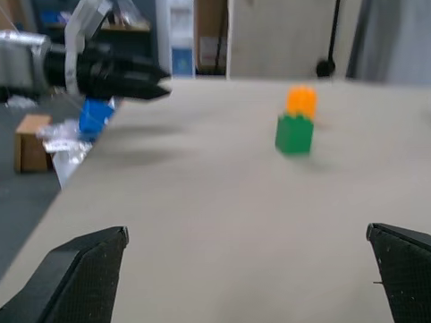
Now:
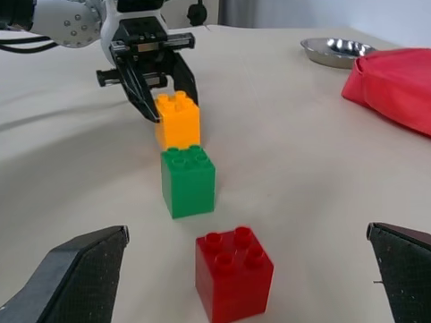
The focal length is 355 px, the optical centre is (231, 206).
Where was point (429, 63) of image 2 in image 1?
out of view
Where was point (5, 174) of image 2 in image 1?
[108, 214]
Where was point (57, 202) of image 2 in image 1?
[145, 253]
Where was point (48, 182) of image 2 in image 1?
[143, 229]
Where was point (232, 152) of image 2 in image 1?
[338, 225]
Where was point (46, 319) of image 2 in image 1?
on the gripper
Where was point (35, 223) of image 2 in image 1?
hidden
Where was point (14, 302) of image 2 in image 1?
on the gripper
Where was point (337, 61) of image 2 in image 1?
out of view
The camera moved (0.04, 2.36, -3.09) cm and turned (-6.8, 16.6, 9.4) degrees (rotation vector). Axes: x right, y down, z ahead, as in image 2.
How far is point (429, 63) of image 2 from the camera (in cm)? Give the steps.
Same point in image 1: out of view, so can't triangulate
Depth ≈ 50.6 cm
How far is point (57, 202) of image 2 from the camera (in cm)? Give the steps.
Same point in image 1: (145, 253)
Lens distortion: small
Corrected for the turn = (145, 253) rotated by (6.8, -16.6, -9.4) degrees = (33, 237)
Disparity in y = 237 − 202 = 35 px
Pixels from centre = 237 − 206 = 31 px
Depth = (focal length × move down − pixels from centre × move ahead) ÷ disparity = (355 × 2.36 − 31 × (-3.09)) ÷ 35 = (837.8 − (-95.79)) ÷ 35 = 933.59 ÷ 35 = 26.7 cm
